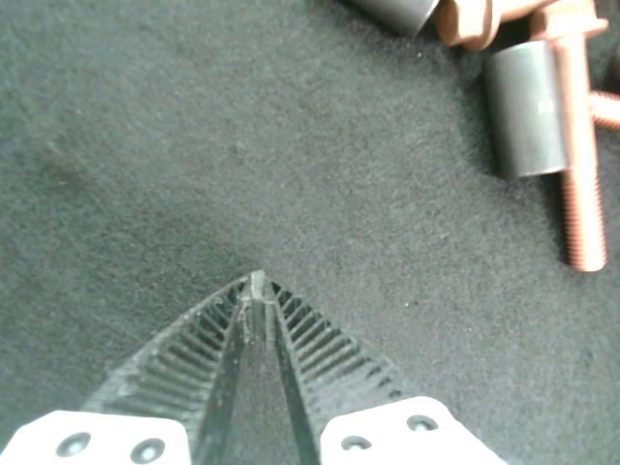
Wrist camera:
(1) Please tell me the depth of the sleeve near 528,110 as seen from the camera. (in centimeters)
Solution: approx. 11.5 cm
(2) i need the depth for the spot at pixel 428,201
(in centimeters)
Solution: approx. 12.8 cm
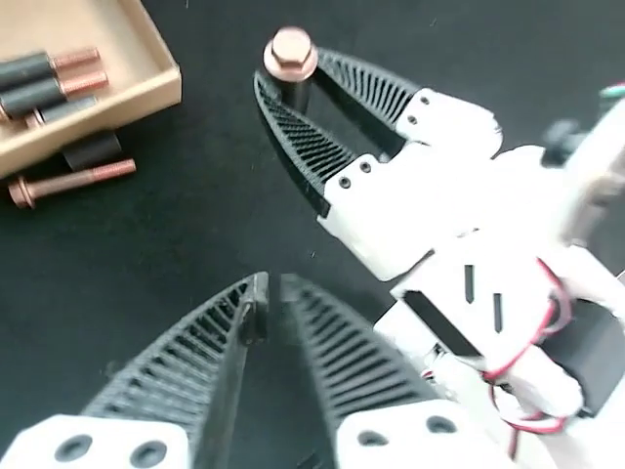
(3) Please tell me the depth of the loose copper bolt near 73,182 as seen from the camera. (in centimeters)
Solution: approx. 29.6 cm
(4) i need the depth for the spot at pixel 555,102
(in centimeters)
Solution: approx. 39.5 cm
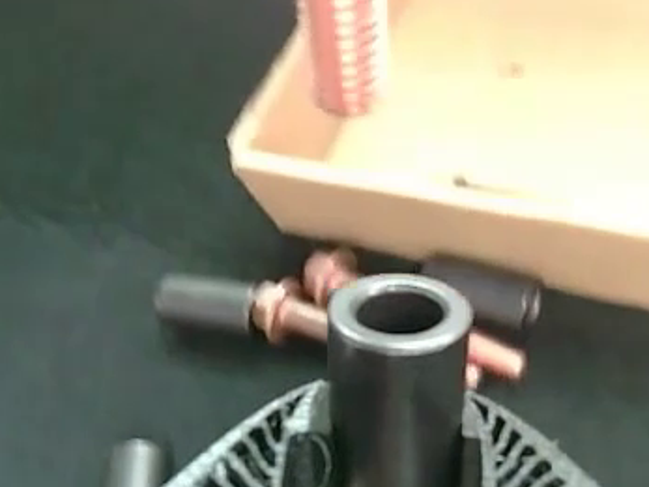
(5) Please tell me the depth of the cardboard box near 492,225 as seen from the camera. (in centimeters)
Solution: approx. 23.4 cm
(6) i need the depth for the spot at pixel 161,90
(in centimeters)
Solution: approx. 36.5 cm
